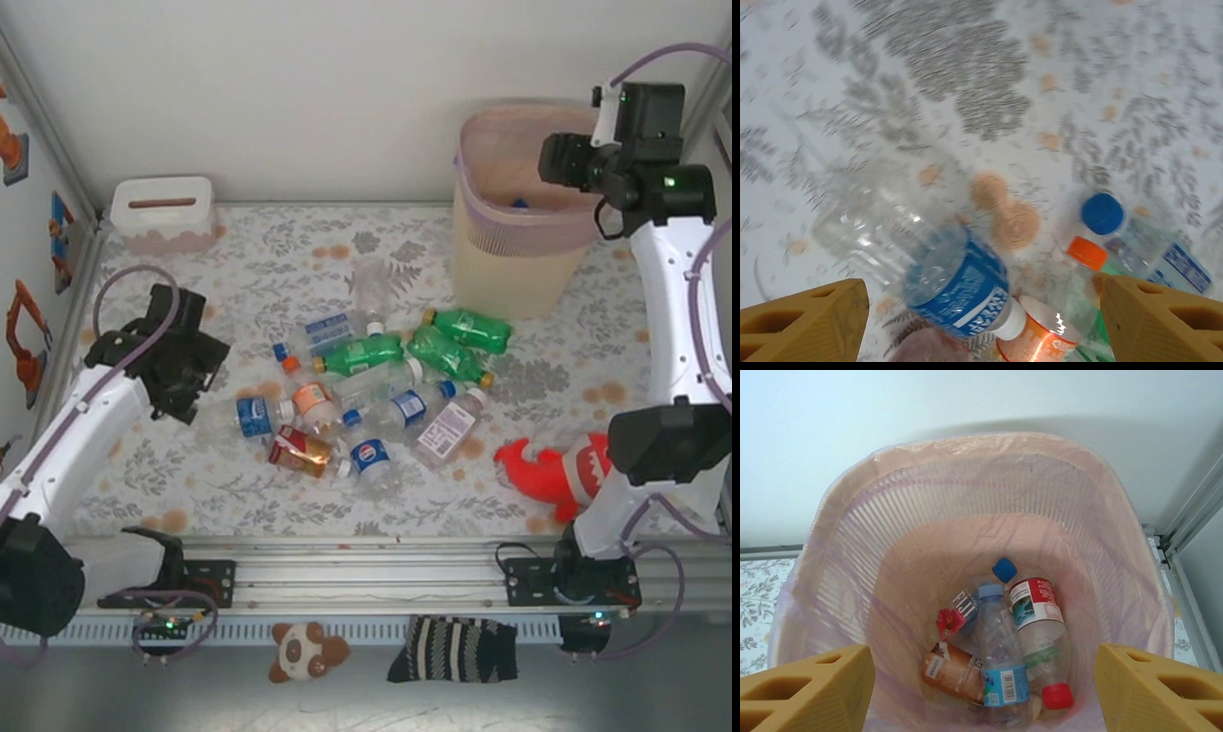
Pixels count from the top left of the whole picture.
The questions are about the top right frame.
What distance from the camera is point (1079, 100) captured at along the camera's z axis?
0.814 feet

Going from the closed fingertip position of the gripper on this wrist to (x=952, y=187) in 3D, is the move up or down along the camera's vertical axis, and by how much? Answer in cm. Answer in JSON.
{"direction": "up", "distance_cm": 3.1}

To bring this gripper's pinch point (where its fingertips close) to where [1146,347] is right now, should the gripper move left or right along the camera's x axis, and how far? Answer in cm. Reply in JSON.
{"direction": "right", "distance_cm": 3.8}

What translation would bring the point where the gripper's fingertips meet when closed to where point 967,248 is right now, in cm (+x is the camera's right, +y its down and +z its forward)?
(-0.9, 0.7, 9.0)

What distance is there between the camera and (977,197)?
236mm

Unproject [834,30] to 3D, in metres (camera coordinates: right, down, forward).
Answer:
(-0.087, -0.091, 0.177)

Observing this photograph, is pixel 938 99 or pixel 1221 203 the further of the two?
pixel 1221 203

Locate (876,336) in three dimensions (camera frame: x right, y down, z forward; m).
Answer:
(-0.080, 0.122, 0.232)

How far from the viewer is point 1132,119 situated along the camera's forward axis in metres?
0.272

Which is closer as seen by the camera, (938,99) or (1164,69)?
(938,99)

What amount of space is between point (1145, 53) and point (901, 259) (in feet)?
0.890

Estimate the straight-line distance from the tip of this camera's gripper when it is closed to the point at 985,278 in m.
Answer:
0.093

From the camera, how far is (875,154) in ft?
0.663

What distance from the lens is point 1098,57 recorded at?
0.803 feet

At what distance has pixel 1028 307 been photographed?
240mm

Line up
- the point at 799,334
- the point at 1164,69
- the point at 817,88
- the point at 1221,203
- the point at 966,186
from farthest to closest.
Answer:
the point at 1221,203
the point at 1164,69
the point at 966,186
the point at 817,88
the point at 799,334

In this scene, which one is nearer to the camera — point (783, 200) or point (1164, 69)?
point (783, 200)

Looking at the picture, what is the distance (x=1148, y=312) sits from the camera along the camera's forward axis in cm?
6.8

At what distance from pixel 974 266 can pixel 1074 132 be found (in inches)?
5.76

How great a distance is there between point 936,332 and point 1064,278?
0.132 metres

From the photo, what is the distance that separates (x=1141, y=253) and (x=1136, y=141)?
10.6 centimetres

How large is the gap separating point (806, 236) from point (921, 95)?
12.2 cm

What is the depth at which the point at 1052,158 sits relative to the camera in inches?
9.90

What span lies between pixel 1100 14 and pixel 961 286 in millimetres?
233

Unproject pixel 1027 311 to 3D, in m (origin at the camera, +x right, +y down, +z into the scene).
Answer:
(0.040, 0.104, 0.236)

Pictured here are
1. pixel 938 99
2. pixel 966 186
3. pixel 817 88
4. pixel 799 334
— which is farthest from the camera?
pixel 966 186

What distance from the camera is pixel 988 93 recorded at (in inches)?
8.64
